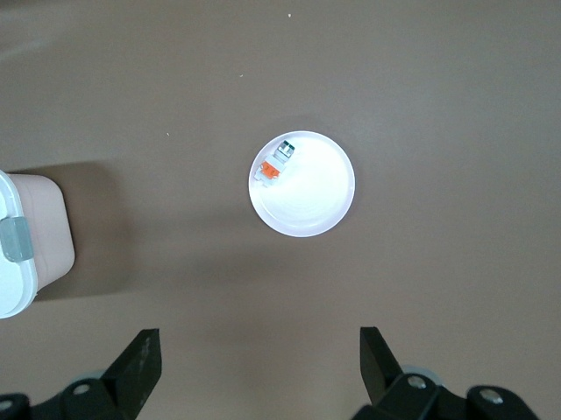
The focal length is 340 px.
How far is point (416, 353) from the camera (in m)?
0.634
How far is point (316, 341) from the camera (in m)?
0.644
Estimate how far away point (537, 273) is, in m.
0.599
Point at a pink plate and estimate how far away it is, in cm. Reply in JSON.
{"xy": [311, 201], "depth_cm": 60.6}
